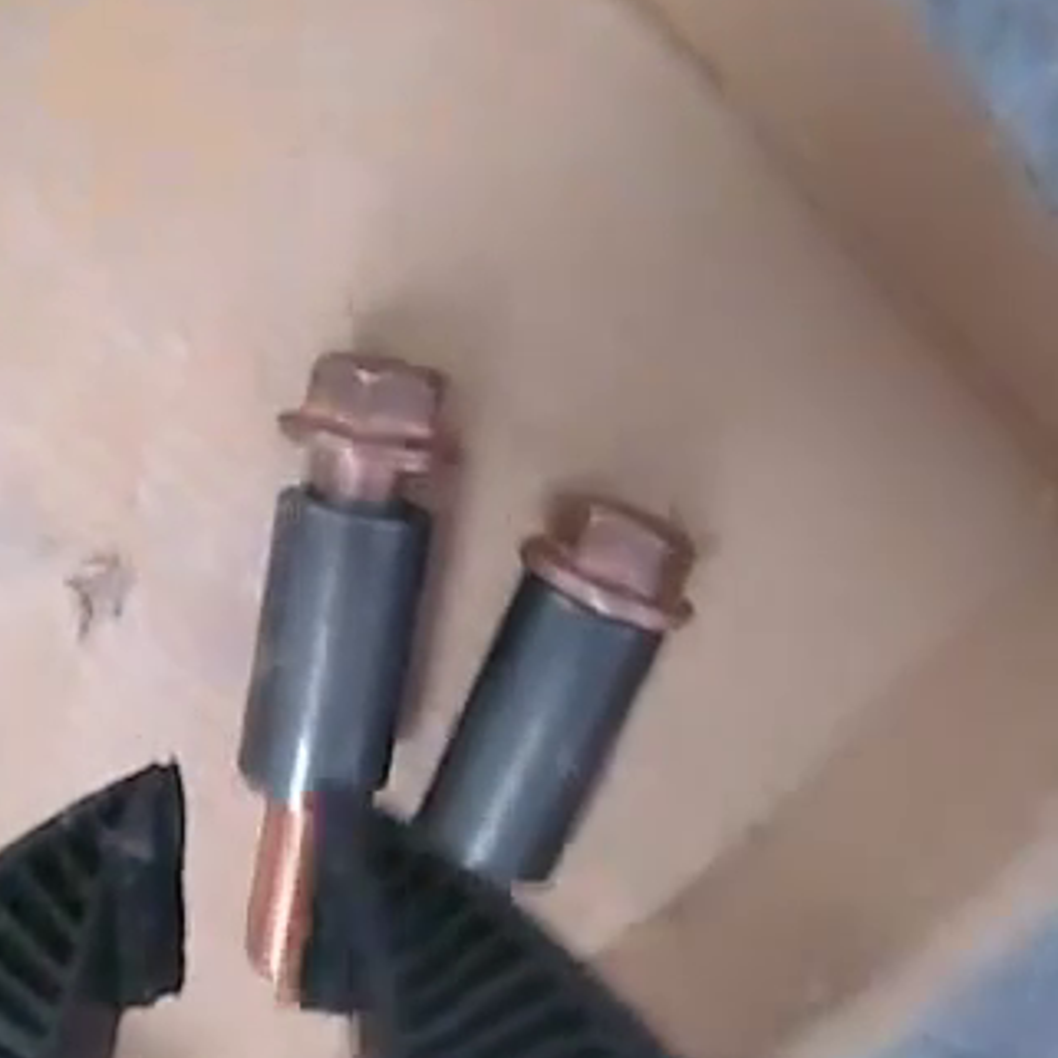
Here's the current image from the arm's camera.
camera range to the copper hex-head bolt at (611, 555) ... 16.1 centimeters
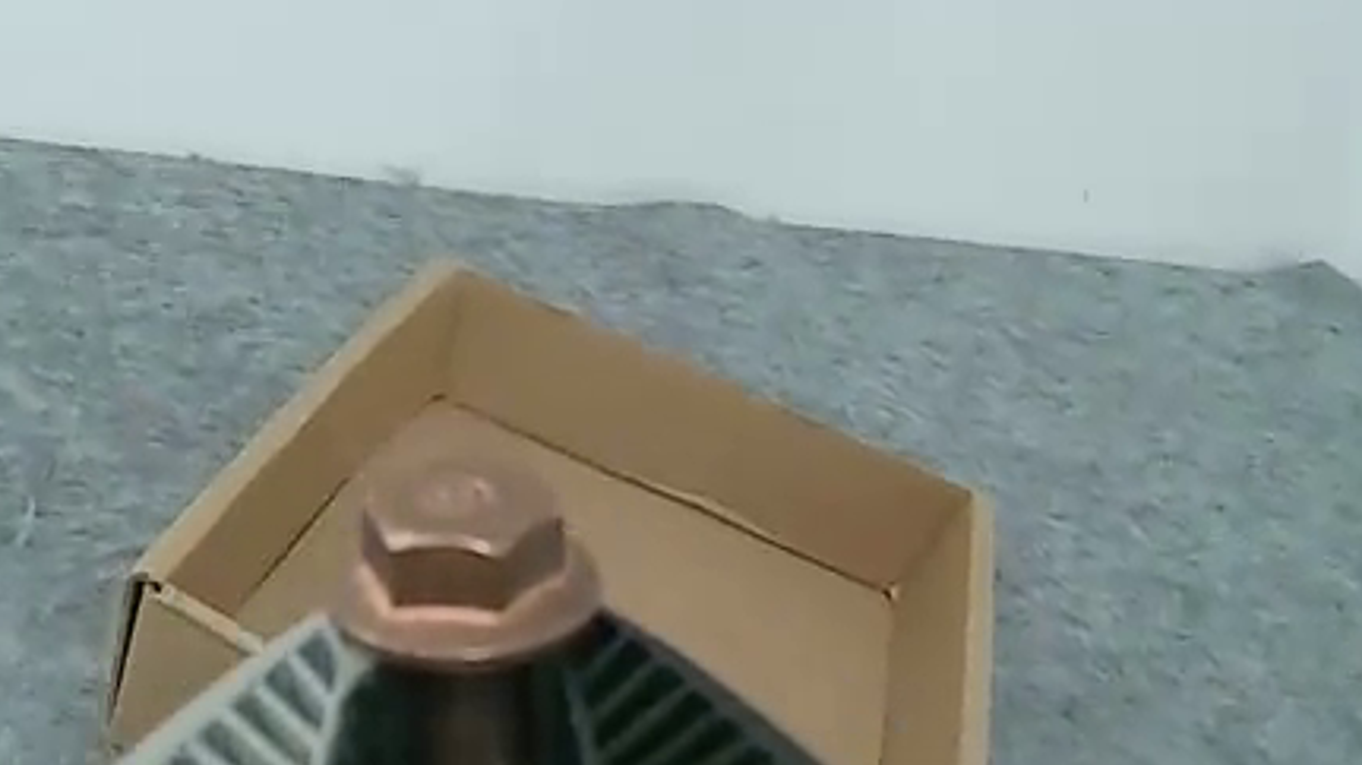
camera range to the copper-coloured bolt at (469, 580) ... 10.7 centimeters
